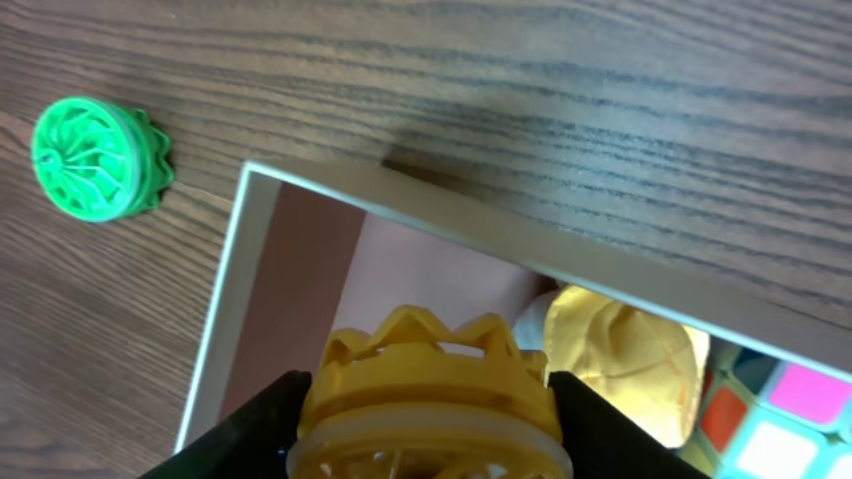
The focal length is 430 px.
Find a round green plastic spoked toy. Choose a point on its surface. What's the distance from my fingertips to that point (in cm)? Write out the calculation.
Where the fingertips would meet: at (421, 396), depth ≈ 9.5 cm
Round green plastic spoked toy: at (104, 173), depth ≈ 17.5 cm
Ahead = object depth − fingertip depth = 17.5 − 9.5 = 8.0 cm
Right of the fingertips ≈ -13.0 cm
Down from the fingertips ≈ -6.1 cm
Distance = √(ahead² + right² + down²) = √(8.0² + (-13.0)² + (-6.1)²) = 16.4 cm
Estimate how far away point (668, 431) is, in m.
0.122
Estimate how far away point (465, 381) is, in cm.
6.8
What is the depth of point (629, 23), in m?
0.154
